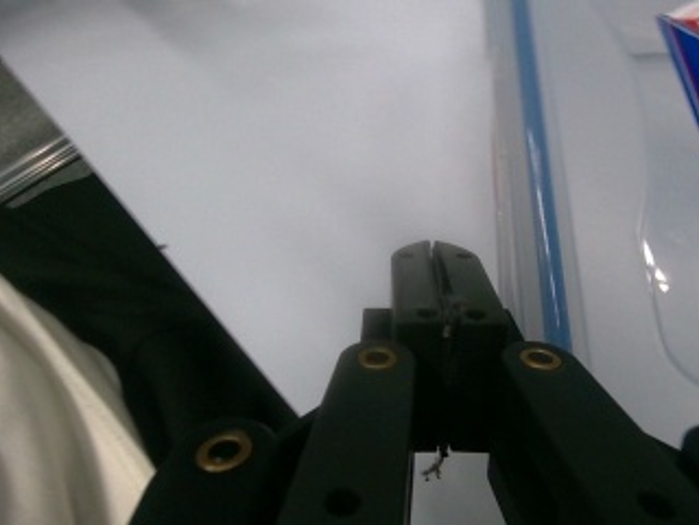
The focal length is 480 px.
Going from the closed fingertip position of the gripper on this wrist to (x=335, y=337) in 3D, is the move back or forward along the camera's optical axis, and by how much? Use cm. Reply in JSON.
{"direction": "forward", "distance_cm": 4.9}

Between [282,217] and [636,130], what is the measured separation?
0.14 metres

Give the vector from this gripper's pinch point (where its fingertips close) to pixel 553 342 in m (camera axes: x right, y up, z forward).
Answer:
(0.048, -0.019, 0.034)

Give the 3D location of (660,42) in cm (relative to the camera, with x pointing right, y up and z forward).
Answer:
(14.0, 9.9, 20.3)

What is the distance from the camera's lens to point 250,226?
189mm

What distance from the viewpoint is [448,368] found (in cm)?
7.9

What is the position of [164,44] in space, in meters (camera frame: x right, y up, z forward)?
(-0.097, 0.115, 0.258)

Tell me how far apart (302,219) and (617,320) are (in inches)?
4.61

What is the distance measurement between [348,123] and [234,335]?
0.339 ft

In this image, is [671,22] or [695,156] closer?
[695,156]

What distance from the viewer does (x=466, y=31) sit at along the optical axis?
227mm

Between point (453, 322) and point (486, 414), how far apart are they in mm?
16

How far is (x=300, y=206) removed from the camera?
190mm

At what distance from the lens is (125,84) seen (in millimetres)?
246

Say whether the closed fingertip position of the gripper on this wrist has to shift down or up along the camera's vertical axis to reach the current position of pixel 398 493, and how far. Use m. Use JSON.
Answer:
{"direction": "down", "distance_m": 0.017}

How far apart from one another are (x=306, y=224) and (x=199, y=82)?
0.11 metres

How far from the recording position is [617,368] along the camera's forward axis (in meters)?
0.14

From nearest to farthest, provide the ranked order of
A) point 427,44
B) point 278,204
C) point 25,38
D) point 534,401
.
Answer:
point 534,401 → point 278,204 → point 427,44 → point 25,38

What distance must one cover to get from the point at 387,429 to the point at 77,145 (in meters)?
0.23

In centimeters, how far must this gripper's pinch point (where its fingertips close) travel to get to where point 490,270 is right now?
6.1

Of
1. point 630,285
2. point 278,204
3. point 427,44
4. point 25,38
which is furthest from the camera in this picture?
point 25,38

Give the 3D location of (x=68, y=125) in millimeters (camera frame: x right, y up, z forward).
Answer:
(-134, 66, 237)

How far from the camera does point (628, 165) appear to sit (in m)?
0.17

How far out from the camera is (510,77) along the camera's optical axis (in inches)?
8.16

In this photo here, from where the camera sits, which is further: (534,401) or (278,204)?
(278,204)

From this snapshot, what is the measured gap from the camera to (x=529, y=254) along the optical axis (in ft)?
0.54

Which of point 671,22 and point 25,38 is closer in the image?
point 671,22
